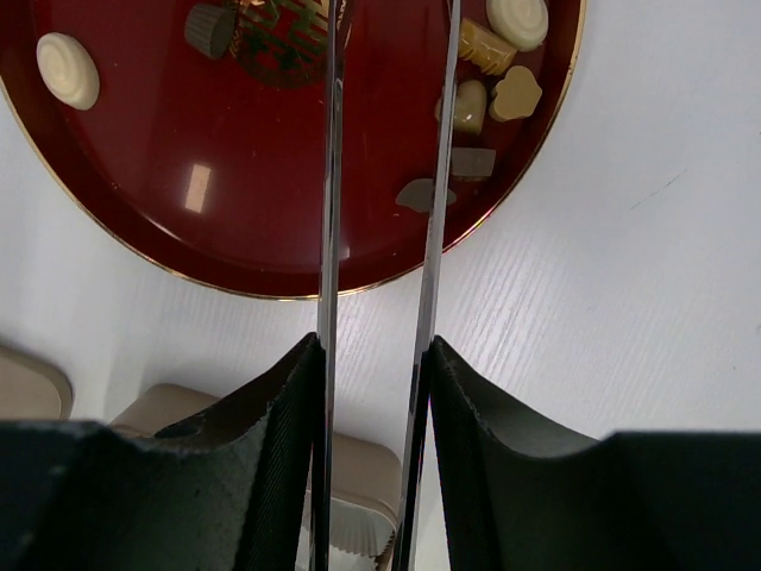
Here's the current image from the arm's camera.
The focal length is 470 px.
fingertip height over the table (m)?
The tips are 0.136 m up.
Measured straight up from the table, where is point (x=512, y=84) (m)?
It's 0.020 m up.
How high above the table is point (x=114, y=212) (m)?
Its height is 0.016 m.
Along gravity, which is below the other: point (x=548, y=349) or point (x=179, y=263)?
It's point (x=548, y=349).
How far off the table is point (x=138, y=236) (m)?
It's 0.019 m up.
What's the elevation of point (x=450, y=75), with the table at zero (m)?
It's 0.015 m up.
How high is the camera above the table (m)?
It's 0.276 m up.
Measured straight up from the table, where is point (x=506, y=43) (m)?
Its height is 0.019 m.
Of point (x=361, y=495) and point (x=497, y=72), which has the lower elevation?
Point (x=497, y=72) is lower.
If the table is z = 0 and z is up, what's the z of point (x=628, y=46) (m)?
Its height is 0.000 m.
